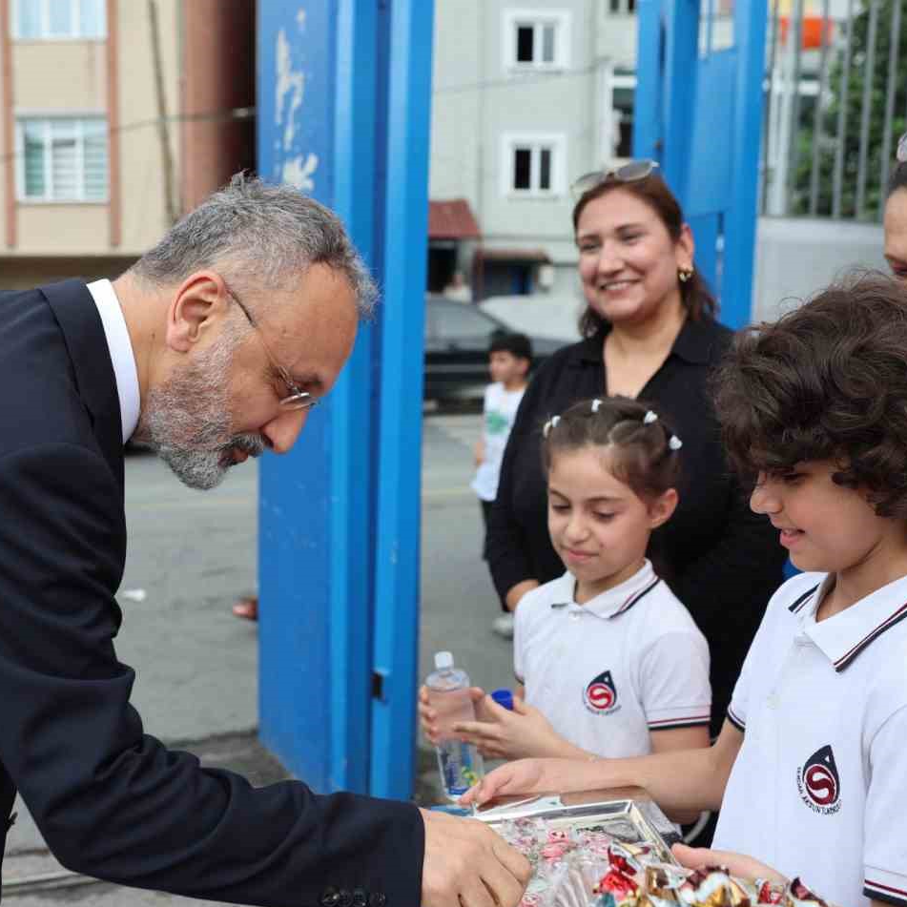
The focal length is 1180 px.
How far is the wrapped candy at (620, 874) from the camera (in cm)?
121.4
